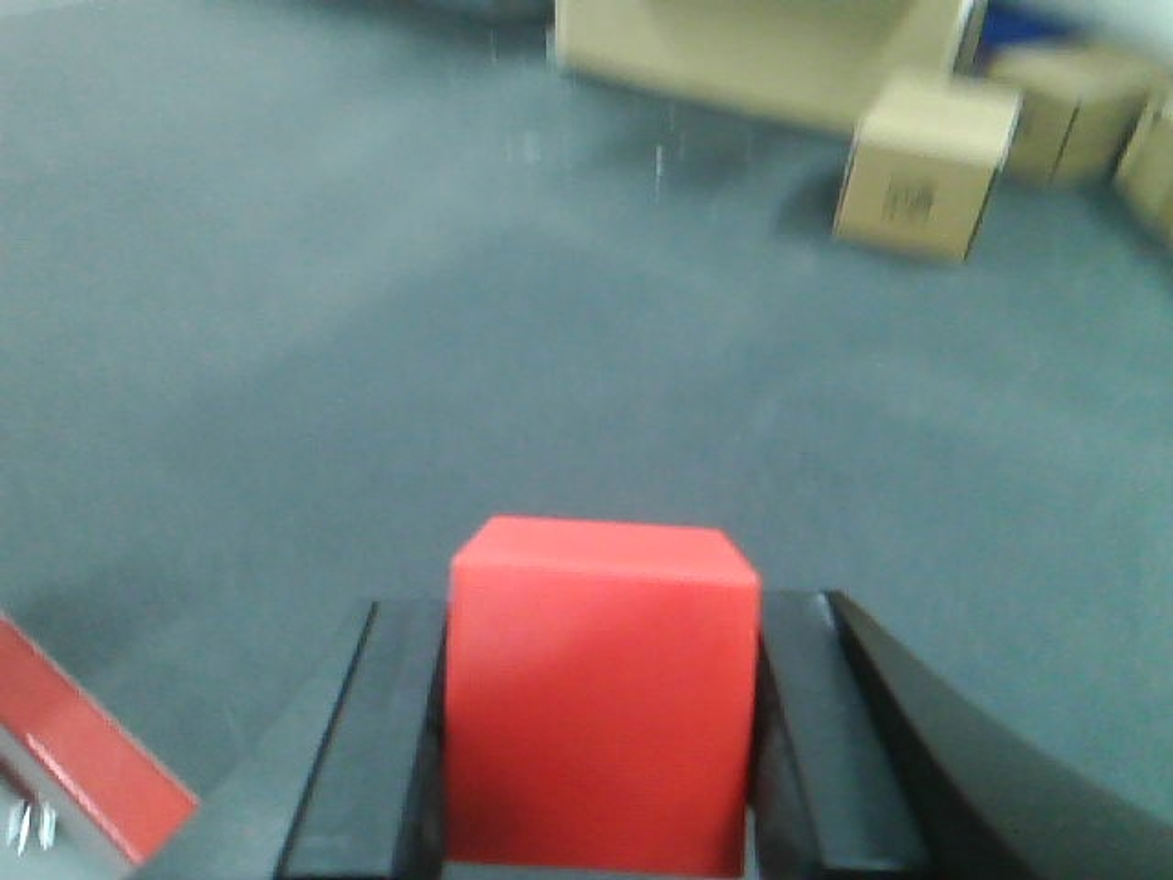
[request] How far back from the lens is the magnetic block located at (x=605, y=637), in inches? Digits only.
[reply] 4.0
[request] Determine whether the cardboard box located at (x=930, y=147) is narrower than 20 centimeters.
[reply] yes
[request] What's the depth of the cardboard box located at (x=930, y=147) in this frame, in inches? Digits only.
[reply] 28.2
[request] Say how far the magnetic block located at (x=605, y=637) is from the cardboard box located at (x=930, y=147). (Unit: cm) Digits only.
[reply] 70.9
